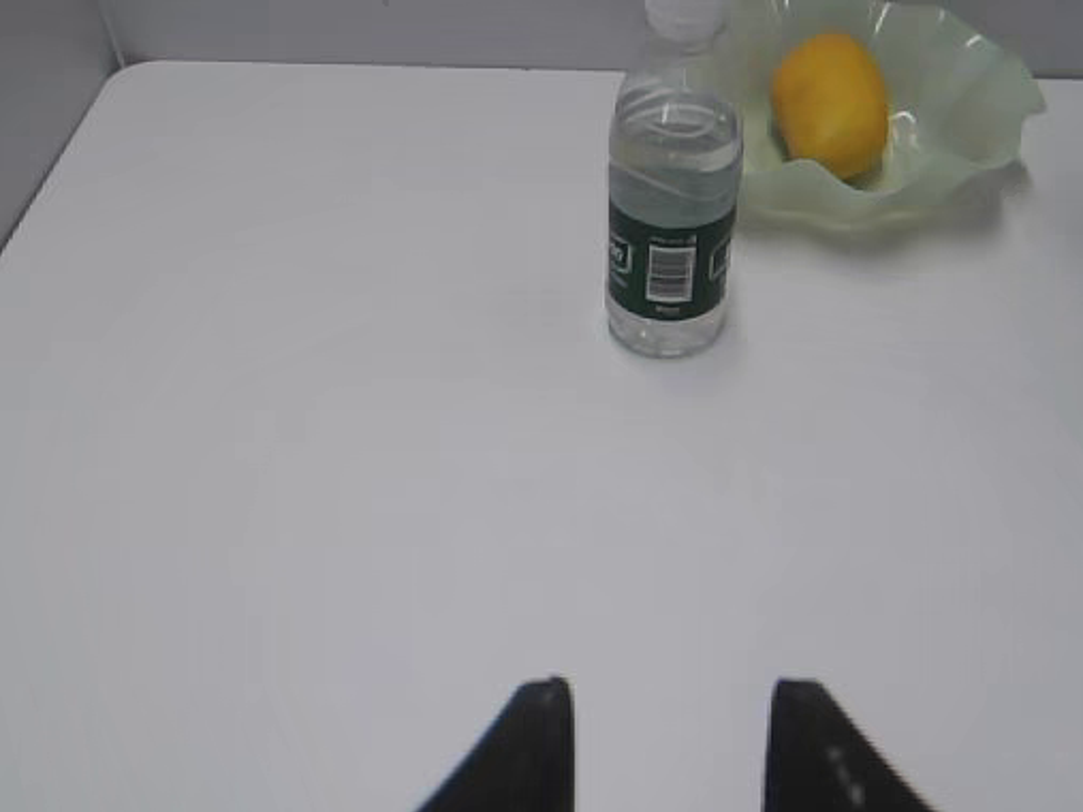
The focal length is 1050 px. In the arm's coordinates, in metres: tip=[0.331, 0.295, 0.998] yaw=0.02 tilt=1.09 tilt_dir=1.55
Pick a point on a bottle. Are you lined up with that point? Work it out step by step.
Bottle: pixel (676, 133)
Spot straight below the gripper: below the image
Offset right in the image ≈ 0.017 m
Offset up in the image ≈ 0.334 m
Image right, in the arm's axes = (cos(yaw), sin(yaw)) = (cos(0.02), sin(0.02)) = (1.000, 0.020)
Image up, in the arm's axes = (-sin(yaw), cos(yaw)) = (-0.020, 1.000)
Move = offset right × image right + offset up × image up = 0.017 × (1.000, 0.020) + 0.334 × (-0.020, 1.000) = (0.010, 0.334) m
Goal = tip + move = (0.331, 0.295) + (0.010, 0.334) = (0.341, 0.629) m
Distance to move = √(0.010² + 0.334²) = 0.334 m
Lined up (within 0.02 m)? 0.334 ≥ 0.02, so no
